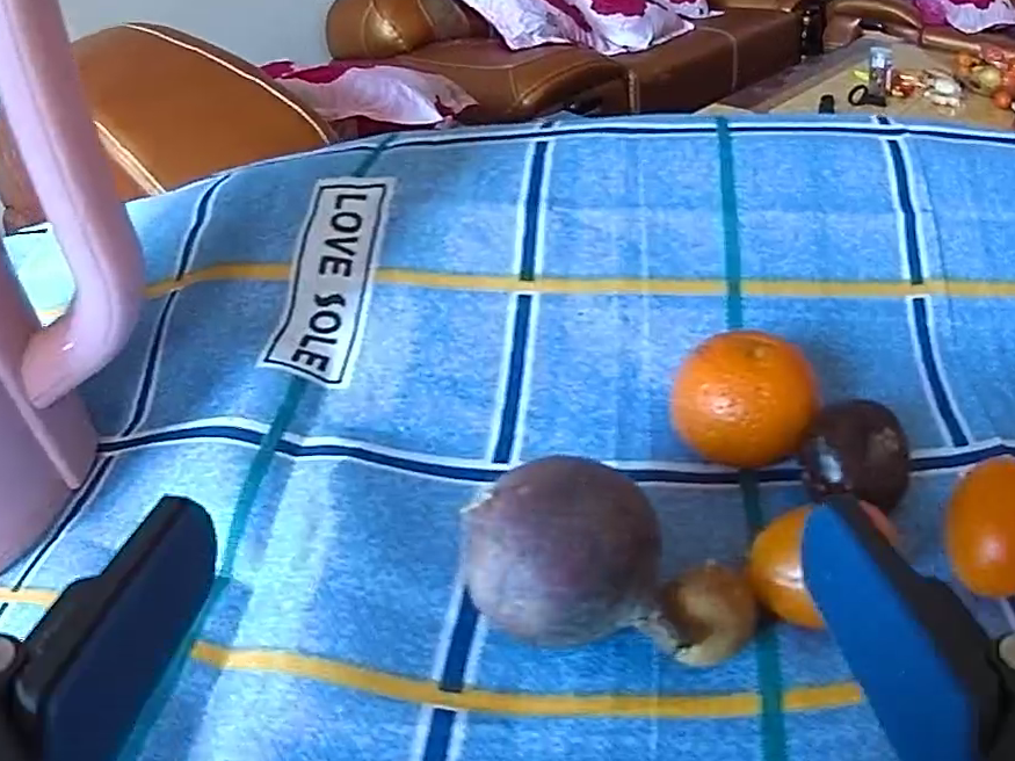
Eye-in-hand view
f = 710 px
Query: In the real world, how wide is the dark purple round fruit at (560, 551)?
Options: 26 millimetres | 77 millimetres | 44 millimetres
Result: 44 millimetres
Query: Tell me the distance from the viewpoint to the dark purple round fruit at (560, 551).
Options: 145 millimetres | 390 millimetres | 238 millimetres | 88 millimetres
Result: 145 millimetres
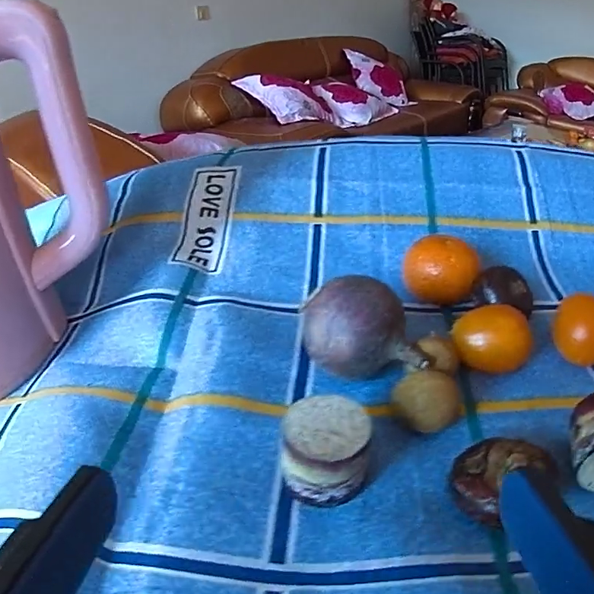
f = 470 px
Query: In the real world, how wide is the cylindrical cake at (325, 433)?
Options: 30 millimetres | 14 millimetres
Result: 30 millimetres
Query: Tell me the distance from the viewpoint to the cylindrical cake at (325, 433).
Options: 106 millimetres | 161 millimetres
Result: 161 millimetres
